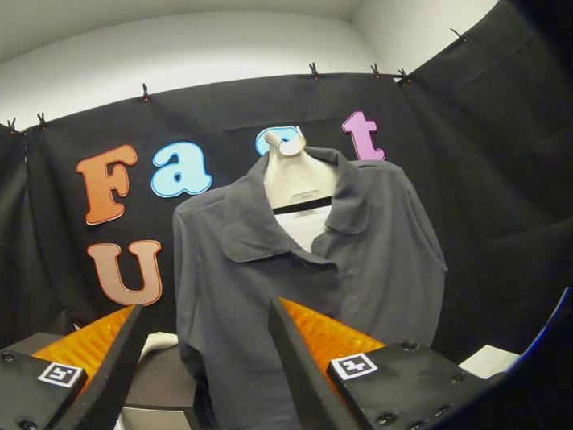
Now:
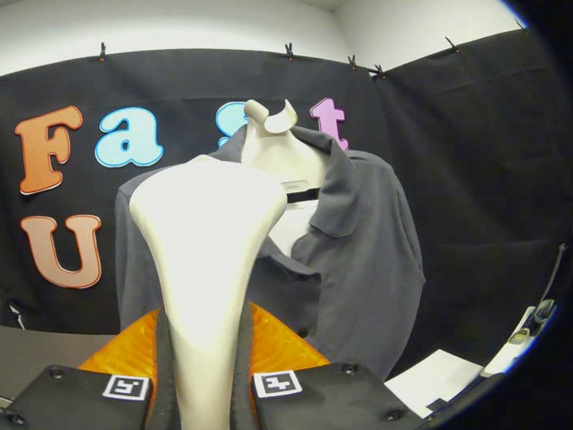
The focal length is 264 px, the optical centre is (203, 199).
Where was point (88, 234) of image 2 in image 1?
[150, 257]
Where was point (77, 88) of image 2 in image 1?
[128, 127]
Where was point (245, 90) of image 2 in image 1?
[280, 115]
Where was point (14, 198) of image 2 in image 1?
[80, 228]
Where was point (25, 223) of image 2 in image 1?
[91, 250]
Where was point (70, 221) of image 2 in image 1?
[133, 247]
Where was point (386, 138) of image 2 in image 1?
[421, 141]
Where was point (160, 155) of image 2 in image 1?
[209, 183]
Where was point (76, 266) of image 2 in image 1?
[139, 286]
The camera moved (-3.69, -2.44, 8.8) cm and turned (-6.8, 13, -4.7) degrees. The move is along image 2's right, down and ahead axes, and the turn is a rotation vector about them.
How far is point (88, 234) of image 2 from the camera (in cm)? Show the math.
Same point in image 1: (150, 257)
Lens distortion: too large to triangulate
Estimated depth: about 90.2 cm
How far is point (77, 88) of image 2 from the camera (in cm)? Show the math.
Same point in image 1: (128, 127)
Lens distortion: too large to triangulate
Estimated depth: about 88.6 cm
